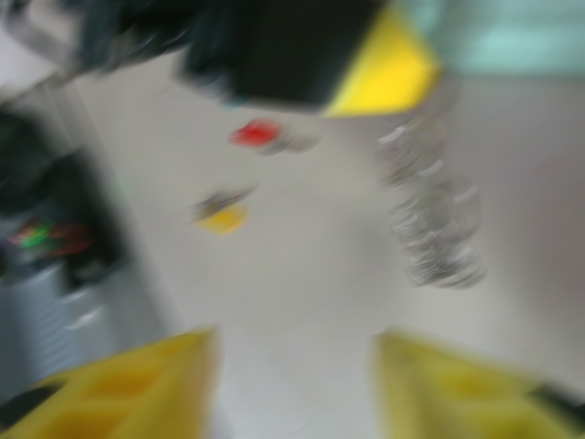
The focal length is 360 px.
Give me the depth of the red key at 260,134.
Roughly 40.9 cm from the viewpoint.
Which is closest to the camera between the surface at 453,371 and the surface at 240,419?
It looks like the surface at 453,371 is nearer.
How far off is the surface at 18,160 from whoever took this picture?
It's about 30.9 cm away.
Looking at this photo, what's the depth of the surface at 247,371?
About 29.3 cm from the camera.
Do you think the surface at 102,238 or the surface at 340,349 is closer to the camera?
Closer: the surface at 340,349
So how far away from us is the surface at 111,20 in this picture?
Somewhere near 9.2 cm.
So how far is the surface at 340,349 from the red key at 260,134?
Around 24.6 cm.
